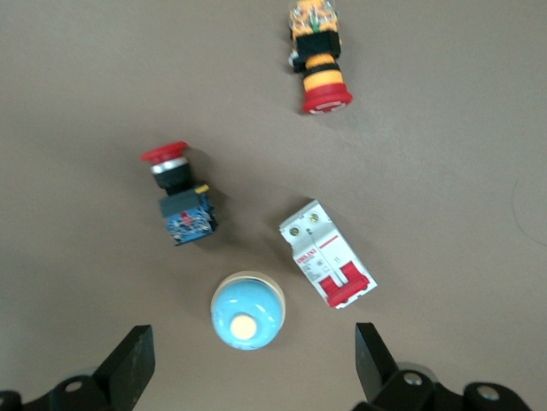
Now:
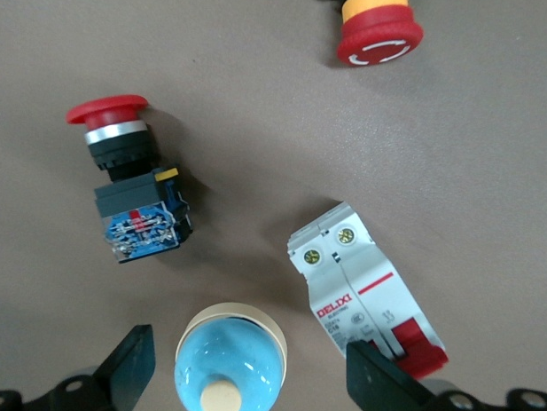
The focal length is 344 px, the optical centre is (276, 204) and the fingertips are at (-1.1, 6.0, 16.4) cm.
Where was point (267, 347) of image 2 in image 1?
[270, 295]
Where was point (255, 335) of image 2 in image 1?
[262, 289]
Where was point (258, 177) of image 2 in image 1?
[259, 187]
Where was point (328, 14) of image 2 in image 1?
[297, 82]
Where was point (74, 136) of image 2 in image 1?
[139, 167]
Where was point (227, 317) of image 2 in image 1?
[244, 279]
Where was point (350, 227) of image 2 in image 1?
[316, 213]
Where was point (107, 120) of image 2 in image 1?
[165, 158]
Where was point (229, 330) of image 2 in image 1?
[245, 286]
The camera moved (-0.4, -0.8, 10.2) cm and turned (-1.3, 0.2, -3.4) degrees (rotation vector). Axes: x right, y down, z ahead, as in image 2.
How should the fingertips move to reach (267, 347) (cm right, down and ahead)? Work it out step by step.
In image 1: (270, 295)
Lens distortion: small
Without the rotation = (270, 295) rotated by (1.3, -0.2, 3.4) degrees = (264, 286)
Parallax in y = 286 - 347 = -61 px
Pixels from centre = 286 - 204 = 82 px
Depth = (focal length * move down - pixels from centre * move ahead) / parallax = (344 * (-0.8) - 82 * 10.2) / (-61) = (-275.2 - 836.4) / (-61) = -1111.6 / (-61) = 18.2 cm
Right of the camera = (x - centre x) * depth / focal length = (267 - 276) * 18.2 / 344 = -0.5 cm
Down from the camera = (y - centre y) * depth / focal length = (347 - 204) * 18.2 / 344 = 7.6 cm
From the fingertips = (right, down, depth) - fingertips = (-0.5, 7.6, 18.2) - (-1.1, 6.0, 16.4) = (0.6, 1.6, 1.8) cm
Between the fingers? no
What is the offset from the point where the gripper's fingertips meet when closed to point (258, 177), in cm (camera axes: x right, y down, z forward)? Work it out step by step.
In image 1: (259, 187)
Lens distortion: small
Without the rotation = (259, 187) rotated by (1.3, -0.2, 3.4) degrees = (259, 178)
Parallax in x = 259 - 258 = 1 px, too small to triangulate
Depth ≈ 18.8 cm
Right of the camera = (x - centre x) * depth / focal length = (258 - 276) * 18.8 / 344 = -1.0 cm
Down from the camera = (y - centre y) * depth / focal length = (177 - 204) * 18.8 / 344 = -1.5 cm
From the fingertips = (right, down, depth) - fingertips = (-1.0, -1.5, 18.8) - (-1.1, 6.0, 16.4) = (0.1, -7.5, 2.4) cm
Between the fingers? no
